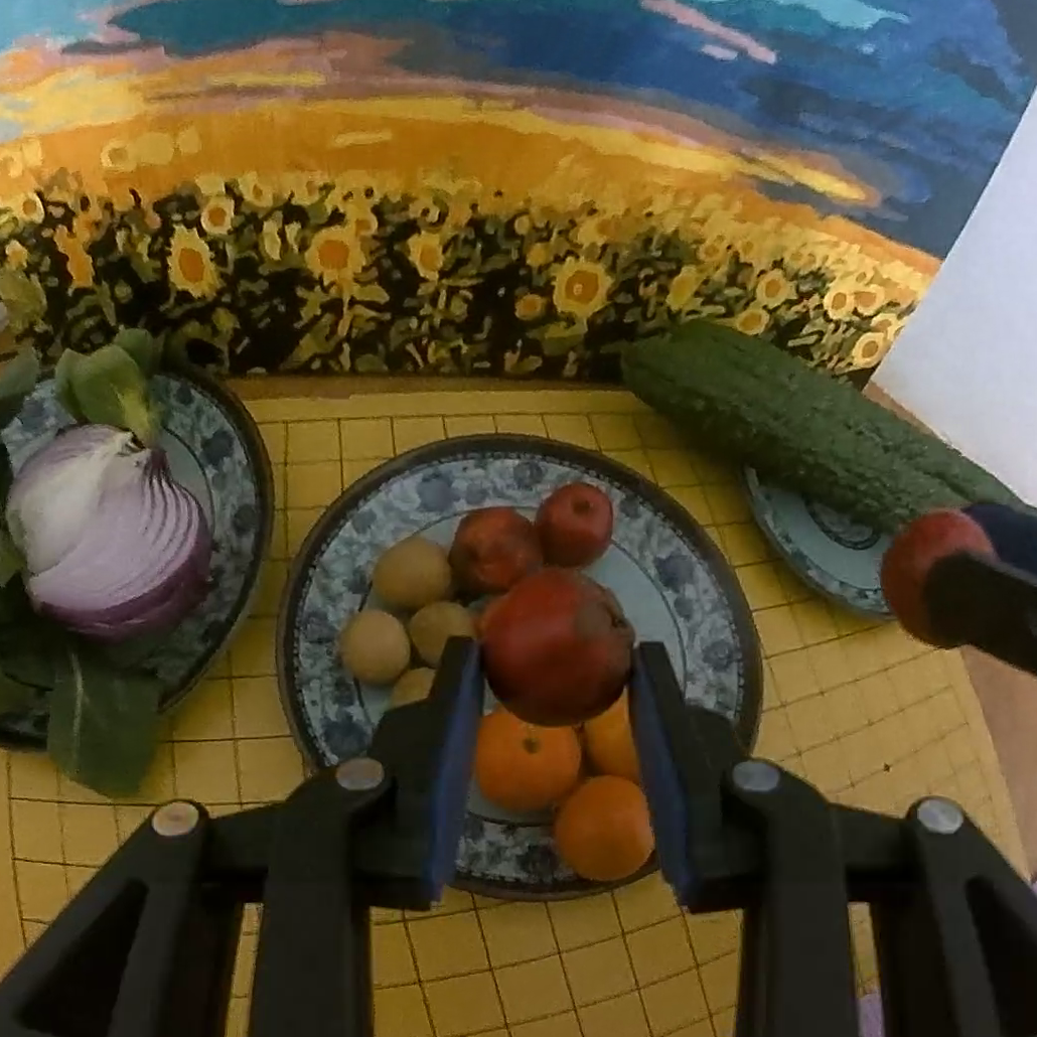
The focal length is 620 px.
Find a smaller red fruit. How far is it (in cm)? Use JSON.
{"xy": [928, 552], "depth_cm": 11.6}
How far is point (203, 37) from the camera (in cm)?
14.2
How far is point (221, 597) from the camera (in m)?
0.192
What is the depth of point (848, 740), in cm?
23.6
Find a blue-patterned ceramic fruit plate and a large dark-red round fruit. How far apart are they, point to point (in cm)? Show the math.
Blue-patterned ceramic fruit plate: pixel (707, 588), depth ≈ 24.5 cm
Large dark-red round fruit: pixel (558, 645), depth ≈ 10.9 cm
Offset across the image ≈ 6.4 cm
Depth offset = 24.5 − 10.9 = 13.6 cm
Straight-line distance = √(offset across the image² + depth offset²) = √(6.4² + 13.6²) = 15.0 cm
